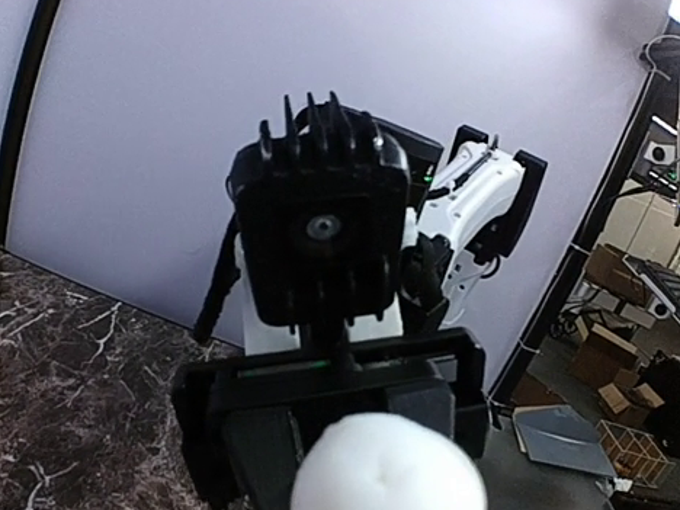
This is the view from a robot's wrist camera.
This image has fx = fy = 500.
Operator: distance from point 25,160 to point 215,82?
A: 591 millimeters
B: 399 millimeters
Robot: B
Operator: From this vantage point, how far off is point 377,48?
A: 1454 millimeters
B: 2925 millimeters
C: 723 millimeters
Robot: C
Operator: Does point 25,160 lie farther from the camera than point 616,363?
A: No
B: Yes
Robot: A
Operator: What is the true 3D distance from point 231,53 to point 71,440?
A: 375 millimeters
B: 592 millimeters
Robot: B
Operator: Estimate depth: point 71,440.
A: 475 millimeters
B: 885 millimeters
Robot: A
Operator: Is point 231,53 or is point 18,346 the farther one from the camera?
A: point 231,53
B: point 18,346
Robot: A
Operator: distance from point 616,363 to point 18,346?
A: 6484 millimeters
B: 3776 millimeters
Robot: B
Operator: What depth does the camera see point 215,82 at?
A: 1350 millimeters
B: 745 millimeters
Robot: B
